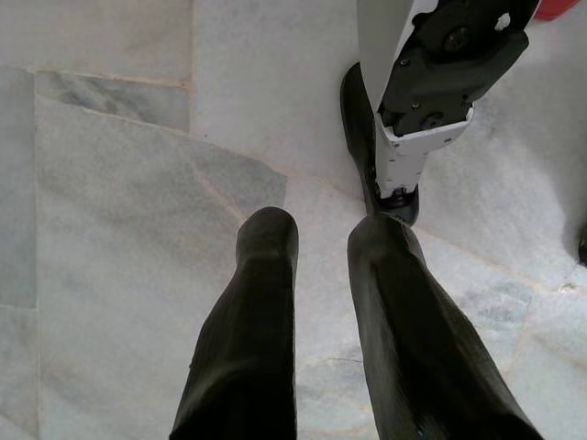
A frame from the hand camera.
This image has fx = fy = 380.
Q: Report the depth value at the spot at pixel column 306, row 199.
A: about 482 millimetres
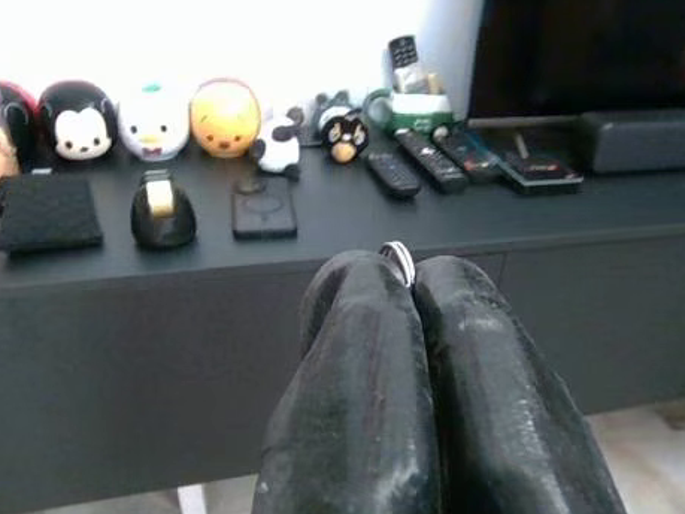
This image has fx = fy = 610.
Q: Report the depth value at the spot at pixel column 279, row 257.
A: about 667 millimetres
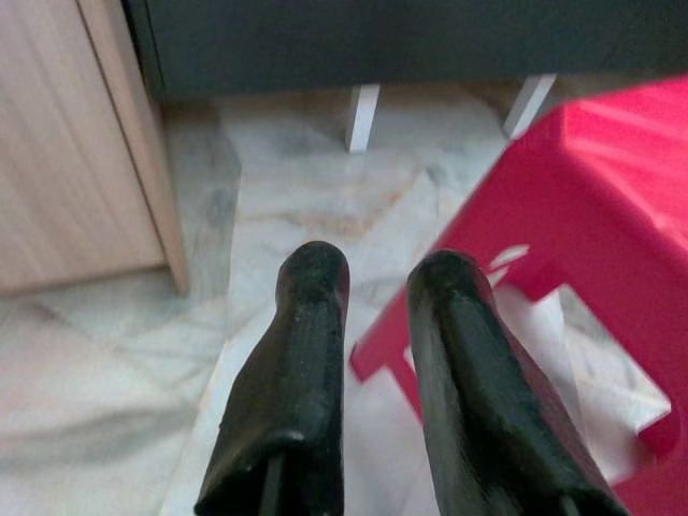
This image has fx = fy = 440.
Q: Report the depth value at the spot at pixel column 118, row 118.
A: about 394 millimetres
